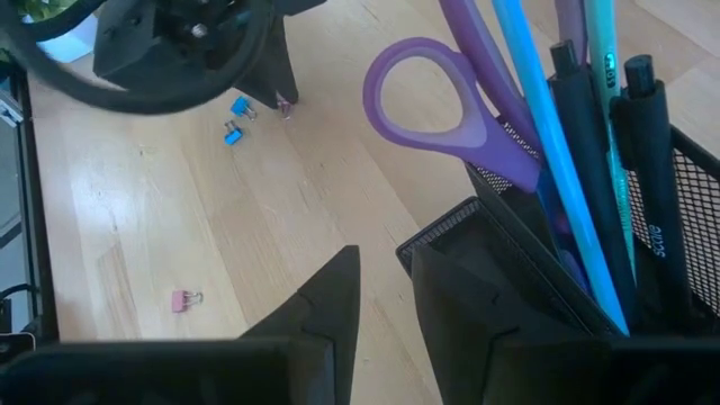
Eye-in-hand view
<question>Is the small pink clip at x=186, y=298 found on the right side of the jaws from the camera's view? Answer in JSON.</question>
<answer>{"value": false}</answer>
